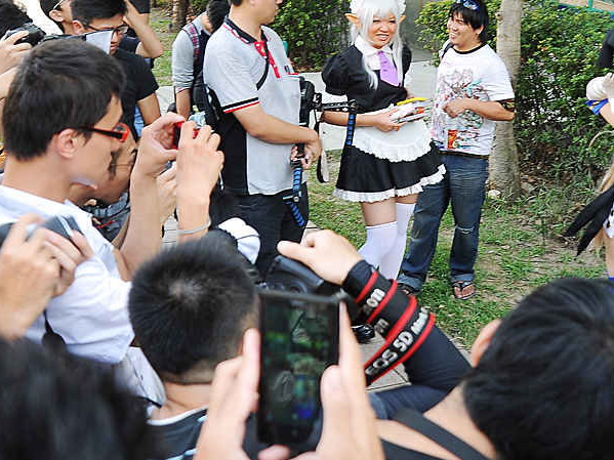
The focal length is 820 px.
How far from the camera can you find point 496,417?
134 cm

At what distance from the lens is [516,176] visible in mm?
6288

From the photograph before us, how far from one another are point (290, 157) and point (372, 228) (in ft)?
2.36

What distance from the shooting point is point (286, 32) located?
11384 mm

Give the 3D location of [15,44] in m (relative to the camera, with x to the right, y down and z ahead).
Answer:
(-1.36, -0.87, 3.82)

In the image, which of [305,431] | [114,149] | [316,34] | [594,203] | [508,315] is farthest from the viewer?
[316,34]

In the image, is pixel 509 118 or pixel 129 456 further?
pixel 509 118

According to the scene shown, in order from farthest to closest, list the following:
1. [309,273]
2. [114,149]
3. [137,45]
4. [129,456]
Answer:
[137,45] > [114,149] > [309,273] > [129,456]

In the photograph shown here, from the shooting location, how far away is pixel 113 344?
2.17m

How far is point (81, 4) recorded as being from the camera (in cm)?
432

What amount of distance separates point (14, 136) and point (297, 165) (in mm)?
2034

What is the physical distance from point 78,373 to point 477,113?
13.8 feet

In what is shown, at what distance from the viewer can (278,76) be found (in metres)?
4.16

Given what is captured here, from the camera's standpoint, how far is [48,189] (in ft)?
7.76

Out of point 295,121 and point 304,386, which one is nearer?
point 304,386

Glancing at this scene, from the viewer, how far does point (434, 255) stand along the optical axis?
17.6ft

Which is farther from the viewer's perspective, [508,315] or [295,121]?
[295,121]

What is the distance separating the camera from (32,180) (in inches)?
92.6

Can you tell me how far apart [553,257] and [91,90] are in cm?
393

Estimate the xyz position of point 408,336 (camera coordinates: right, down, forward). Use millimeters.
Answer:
(222, 233, 1797)

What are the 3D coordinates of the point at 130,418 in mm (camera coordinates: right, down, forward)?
(-179, 192, 840)

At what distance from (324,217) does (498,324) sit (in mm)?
4945

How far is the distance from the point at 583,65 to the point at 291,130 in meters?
2.67
